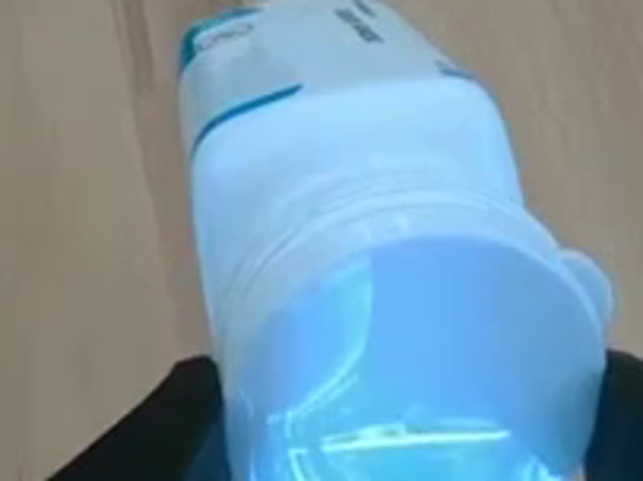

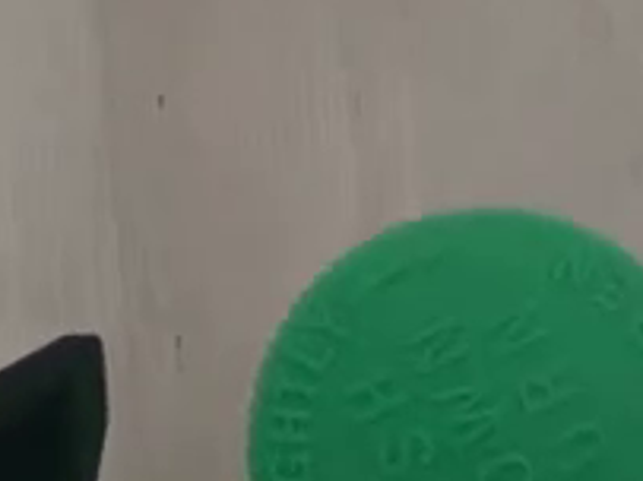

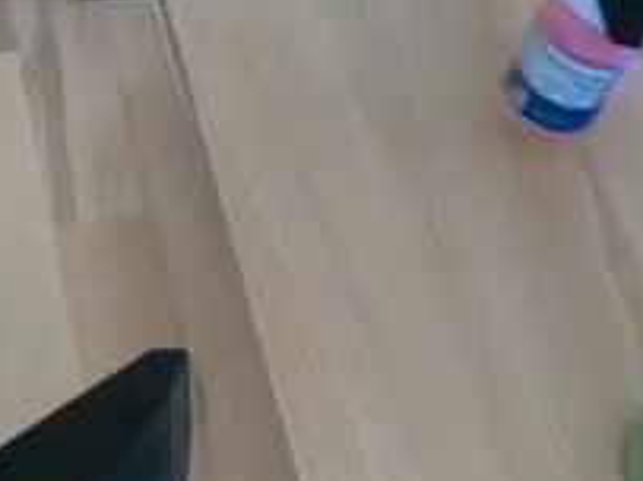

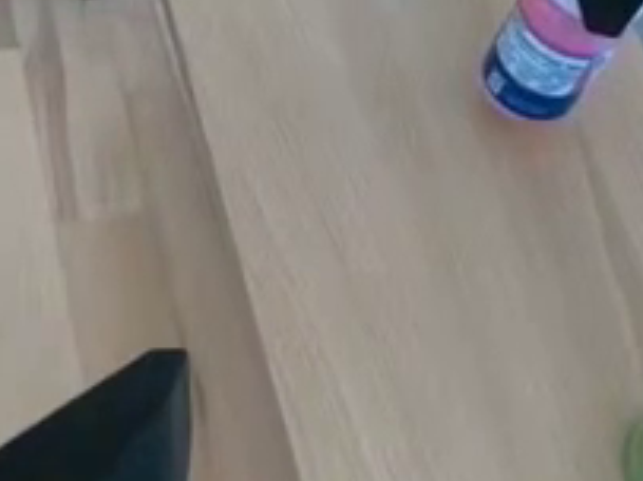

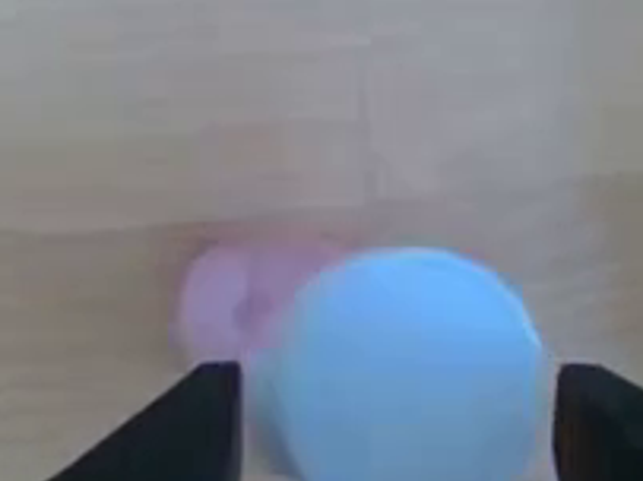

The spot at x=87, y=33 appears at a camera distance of 148 millimeters.
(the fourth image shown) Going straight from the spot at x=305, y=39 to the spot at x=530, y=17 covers 87 millimeters.
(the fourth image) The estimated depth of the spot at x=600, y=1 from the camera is 319 millimeters.
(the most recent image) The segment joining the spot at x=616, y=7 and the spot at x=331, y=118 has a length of 48 millimeters.
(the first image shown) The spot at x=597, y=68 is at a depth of 330 millimeters.
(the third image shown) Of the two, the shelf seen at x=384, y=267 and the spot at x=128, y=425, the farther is the shelf seen at x=384, y=267.
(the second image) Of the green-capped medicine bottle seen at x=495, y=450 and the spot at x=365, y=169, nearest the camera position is the green-capped medicine bottle seen at x=495, y=450.
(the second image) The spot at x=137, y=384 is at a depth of 186 millimeters.
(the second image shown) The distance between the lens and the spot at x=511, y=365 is 87 millimeters.
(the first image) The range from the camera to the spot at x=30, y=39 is 494 millimeters.
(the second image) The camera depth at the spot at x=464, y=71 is 194 millimeters.
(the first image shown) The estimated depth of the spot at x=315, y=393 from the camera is 87 millimeters.
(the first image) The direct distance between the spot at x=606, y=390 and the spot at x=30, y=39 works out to 446 millimeters.
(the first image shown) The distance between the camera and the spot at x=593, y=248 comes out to 304 millimeters.
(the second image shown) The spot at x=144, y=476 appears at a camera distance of 183 millimeters.
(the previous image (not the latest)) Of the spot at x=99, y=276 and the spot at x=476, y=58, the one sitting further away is the spot at x=99, y=276.
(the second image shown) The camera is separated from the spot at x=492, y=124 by 191 millimeters.
